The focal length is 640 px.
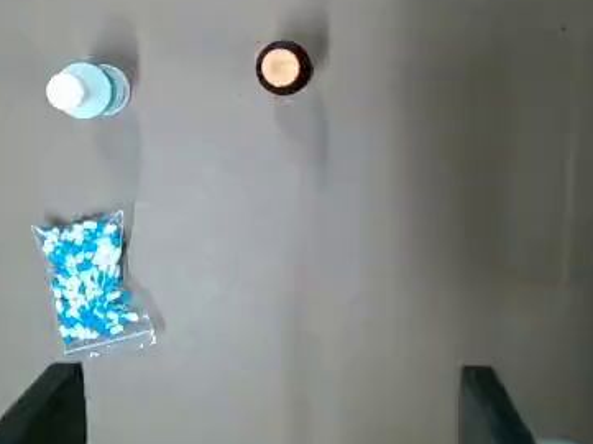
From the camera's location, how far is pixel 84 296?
63.0cm

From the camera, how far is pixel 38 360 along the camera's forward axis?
25.77 inches

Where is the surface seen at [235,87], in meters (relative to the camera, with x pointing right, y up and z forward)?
(-0.056, 0.125, 0.586)

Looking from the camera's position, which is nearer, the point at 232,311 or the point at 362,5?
the point at 362,5

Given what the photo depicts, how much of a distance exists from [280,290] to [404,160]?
0.173 meters

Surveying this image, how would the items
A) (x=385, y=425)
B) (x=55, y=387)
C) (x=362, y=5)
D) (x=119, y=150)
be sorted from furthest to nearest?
1. (x=385, y=425)
2. (x=119, y=150)
3. (x=362, y=5)
4. (x=55, y=387)

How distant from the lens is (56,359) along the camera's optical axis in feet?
2.143

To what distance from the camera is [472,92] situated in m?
0.576

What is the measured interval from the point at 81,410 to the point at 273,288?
0.484 meters

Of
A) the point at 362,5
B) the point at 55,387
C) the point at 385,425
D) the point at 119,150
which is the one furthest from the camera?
the point at 385,425

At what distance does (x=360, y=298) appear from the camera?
2.046 feet

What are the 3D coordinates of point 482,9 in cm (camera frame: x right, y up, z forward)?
(16.8, 19.3, 55.9)

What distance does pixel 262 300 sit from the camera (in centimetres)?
62.9

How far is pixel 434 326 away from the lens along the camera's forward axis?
62.6 cm

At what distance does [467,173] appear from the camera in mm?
592

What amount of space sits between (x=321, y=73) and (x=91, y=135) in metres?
0.225

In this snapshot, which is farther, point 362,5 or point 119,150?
point 119,150

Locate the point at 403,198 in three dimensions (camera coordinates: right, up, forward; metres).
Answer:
(0.101, 0.023, 0.600)

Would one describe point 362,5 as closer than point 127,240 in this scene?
Yes

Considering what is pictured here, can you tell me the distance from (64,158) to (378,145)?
0.298 m

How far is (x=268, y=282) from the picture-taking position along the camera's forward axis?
625 mm

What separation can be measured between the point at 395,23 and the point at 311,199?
18.0 centimetres

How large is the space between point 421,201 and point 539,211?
112mm
